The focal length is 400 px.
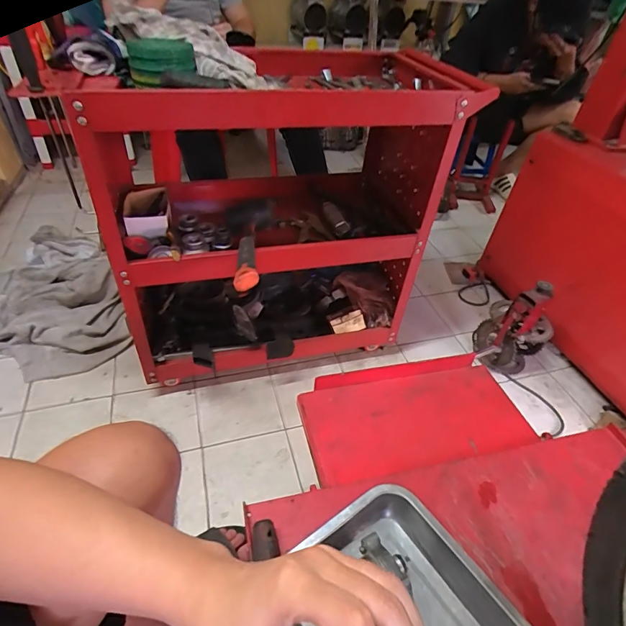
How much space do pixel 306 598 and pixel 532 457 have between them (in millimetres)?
506

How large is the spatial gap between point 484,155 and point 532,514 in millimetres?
2201

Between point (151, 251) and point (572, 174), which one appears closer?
point (151, 251)

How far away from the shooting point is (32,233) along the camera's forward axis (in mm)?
1324

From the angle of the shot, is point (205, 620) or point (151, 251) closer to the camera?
point (205, 620)

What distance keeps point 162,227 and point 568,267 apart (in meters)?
1.18

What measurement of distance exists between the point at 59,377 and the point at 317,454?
0.76m

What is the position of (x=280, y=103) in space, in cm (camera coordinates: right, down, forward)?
(-4.9, -31.7, 60.8)

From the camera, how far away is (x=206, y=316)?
104.8 cm

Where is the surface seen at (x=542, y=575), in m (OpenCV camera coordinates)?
(0.281, 0.321, 0.491)

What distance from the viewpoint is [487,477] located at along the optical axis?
577 mm

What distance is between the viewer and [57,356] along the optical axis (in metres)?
1.04

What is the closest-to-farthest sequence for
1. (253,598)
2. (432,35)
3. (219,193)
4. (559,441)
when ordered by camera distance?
(253,598)
(559,441)
(219,193)
(432,35)

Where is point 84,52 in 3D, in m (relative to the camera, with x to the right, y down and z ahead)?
(-0.304, -0.348, 0.534)

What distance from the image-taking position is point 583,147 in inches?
45.59

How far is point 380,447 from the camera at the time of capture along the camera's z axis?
1.973 feet

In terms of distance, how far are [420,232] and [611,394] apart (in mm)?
737

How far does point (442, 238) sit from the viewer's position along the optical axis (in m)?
1.67

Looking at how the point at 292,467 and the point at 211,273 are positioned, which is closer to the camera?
the point at 211,273

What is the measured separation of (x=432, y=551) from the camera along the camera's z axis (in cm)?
48.9

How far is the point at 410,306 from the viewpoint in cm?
134.5

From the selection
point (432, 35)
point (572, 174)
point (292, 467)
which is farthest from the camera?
point (432, 35)

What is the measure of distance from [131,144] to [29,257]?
914 mm
